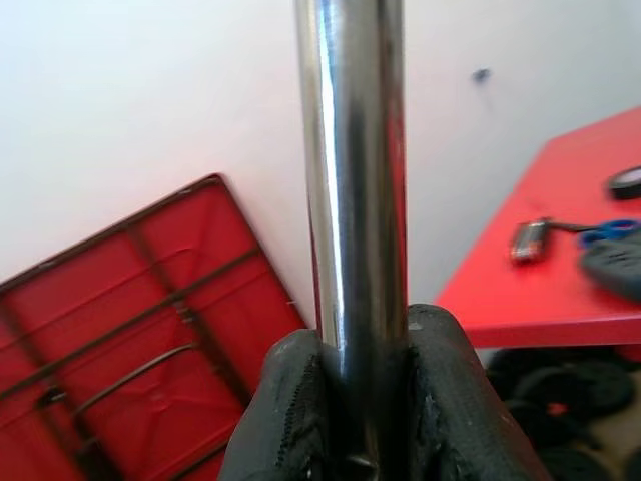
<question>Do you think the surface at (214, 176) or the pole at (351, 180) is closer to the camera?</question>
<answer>Between the surface at (214, 176) and the pole at (351, 180), the lens is nearest to the pole at (351, 180).</answer>
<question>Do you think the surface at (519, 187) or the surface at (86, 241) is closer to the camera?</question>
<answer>Between the surface at (519, 187) and the surface at (86, 241), the lens is nearest to the surface at (519, 187).</answer>
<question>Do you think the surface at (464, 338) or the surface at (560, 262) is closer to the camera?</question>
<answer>Between the surface at (464, 338) and the surface at (560, 262), the lens is nearest to the surface at (464, 338).</answer>
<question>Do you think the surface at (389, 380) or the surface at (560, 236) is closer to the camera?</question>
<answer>Between the surface at (389, 380) and the surface at (560, 236), the lens is nearest to the surface at (389, 380).</answer>
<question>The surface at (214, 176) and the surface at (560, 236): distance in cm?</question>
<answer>Taking depth into account, the surface at (214, 176) and the surface at (560, 236) are 79.8 centimeters apart.</answer>
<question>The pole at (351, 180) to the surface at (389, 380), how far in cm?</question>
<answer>Measured in 3D, the distance from the pole at (351, 180) to the surface at (389, 380) is 3.7 centimeters.</answer>
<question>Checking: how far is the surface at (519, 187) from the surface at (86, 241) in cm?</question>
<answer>In the real scene, the surface at (519, 187) and the surface at (86, 241) are separated by 99.5 centimeters, point to point.</answer>
